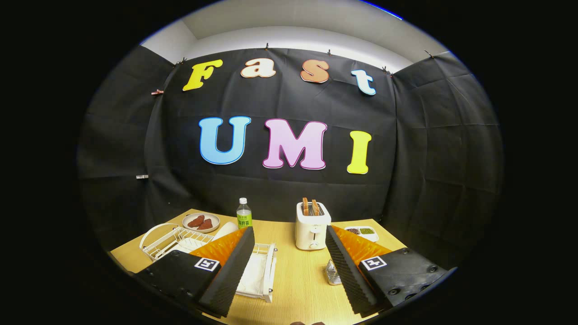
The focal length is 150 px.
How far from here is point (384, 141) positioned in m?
0.870

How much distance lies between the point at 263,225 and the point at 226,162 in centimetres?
43.0

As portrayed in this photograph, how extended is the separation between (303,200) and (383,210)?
2.527ft

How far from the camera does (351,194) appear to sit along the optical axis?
0.861 metres

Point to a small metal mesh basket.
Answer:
[333, 273]

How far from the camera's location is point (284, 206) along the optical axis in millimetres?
807

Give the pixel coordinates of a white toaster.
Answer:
[312,228]

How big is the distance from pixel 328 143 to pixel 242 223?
0.638 metres

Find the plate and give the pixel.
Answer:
(224, 231)

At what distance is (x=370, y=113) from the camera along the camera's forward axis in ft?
2.749

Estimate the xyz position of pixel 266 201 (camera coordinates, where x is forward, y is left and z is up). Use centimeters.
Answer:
(79.4, 15.3, -20.7)

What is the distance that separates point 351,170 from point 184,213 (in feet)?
3.431

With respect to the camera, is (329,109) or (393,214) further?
(393,214)

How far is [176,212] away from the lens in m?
0.742

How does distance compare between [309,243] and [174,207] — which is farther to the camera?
[174,207]

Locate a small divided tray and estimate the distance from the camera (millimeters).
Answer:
(361,232), 582 millimeters

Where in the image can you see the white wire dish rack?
(174, 239)

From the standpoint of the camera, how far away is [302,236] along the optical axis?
46.5 cm

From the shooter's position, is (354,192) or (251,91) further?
(354,192)

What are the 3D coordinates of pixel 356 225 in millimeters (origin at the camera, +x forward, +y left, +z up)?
(693, -336, -352)

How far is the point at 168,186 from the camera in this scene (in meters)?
0.708

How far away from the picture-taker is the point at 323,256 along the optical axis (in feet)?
1.473

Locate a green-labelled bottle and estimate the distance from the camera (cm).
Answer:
(244, 213), 51.7 cm
